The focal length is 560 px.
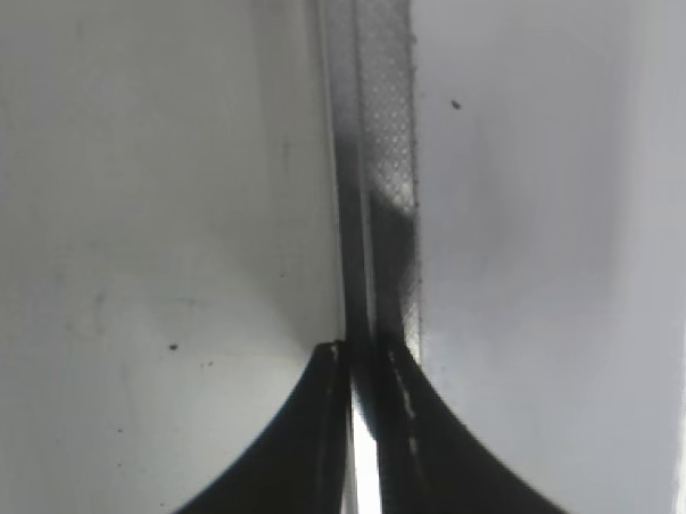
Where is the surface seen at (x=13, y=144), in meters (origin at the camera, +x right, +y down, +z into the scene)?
(-0.061, -0.021, 0.104)

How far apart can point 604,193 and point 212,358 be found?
3.37 inches

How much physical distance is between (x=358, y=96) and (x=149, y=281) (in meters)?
0.054

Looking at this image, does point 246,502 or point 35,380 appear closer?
point 246,502

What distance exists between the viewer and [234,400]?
0.121 meters

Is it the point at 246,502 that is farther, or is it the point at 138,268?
the point at 138,268

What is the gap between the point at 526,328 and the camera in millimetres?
118

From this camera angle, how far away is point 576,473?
0.432 feet

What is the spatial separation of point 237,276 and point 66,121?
0.042 metres

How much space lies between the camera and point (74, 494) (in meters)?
0.125

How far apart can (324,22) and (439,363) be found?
0.072 metres

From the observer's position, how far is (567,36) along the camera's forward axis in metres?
0.100

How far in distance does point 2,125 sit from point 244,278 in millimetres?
52

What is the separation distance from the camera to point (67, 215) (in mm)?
107

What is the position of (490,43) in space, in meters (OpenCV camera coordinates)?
(0.027, -0.038, 0.100)

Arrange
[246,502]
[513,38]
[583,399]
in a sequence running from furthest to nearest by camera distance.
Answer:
[583,399]
[513,38]
[246,502]

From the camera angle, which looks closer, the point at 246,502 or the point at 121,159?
the point at 246,502

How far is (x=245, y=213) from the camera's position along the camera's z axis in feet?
0.354

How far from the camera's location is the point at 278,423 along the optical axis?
87 millimetres

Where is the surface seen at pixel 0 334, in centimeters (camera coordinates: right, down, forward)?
(-6.9, 1.6, 11.5)

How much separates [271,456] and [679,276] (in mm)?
91

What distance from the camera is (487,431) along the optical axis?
5.00 inches

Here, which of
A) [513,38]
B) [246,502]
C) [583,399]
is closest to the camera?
[246,502]
